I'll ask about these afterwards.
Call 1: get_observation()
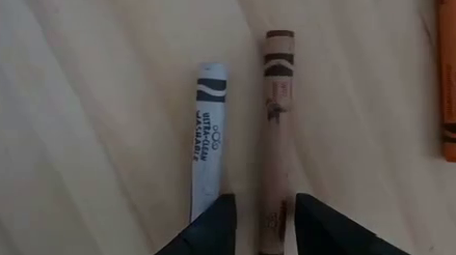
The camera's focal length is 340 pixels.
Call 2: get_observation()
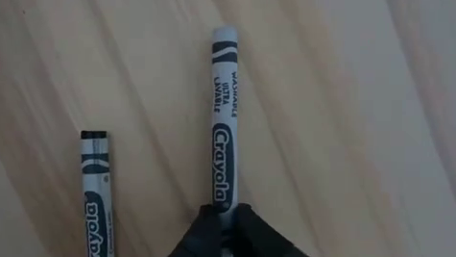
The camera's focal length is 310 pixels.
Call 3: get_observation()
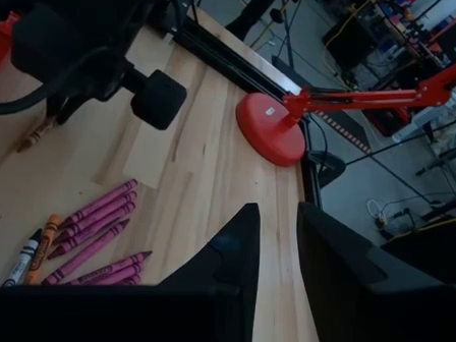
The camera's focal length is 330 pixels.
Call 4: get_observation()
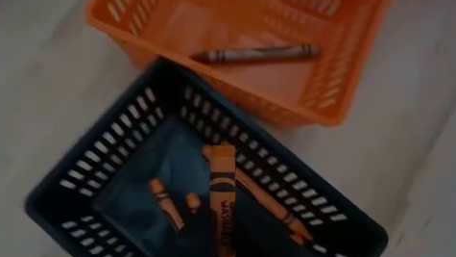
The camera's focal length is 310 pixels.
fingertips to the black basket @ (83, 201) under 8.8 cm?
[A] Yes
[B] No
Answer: [B]
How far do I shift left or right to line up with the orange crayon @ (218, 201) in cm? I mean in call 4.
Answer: left by 0.3 cm
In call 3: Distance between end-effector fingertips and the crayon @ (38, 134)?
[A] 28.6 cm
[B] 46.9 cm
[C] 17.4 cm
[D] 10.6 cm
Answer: [A]
